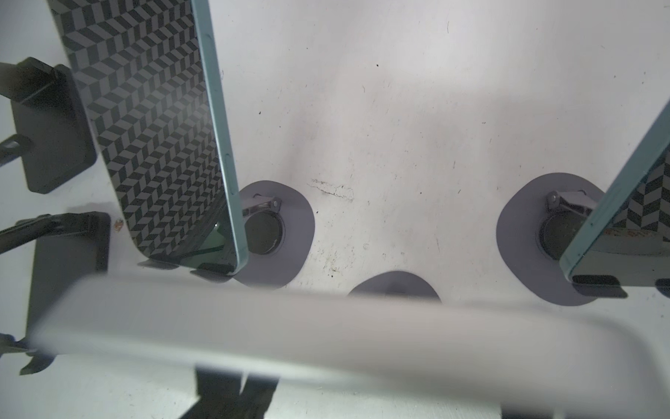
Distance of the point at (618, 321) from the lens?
~13.8 cm.
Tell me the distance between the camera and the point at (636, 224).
~7.7 cm.
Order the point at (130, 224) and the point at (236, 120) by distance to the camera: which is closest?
The point at (130, 224).
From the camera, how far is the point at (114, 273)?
~24.7 cm.
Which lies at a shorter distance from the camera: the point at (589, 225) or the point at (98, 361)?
The point at (589, 225).
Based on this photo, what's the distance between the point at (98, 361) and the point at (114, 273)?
~6.8 cm.
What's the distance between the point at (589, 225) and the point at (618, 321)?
~11.5 cm.
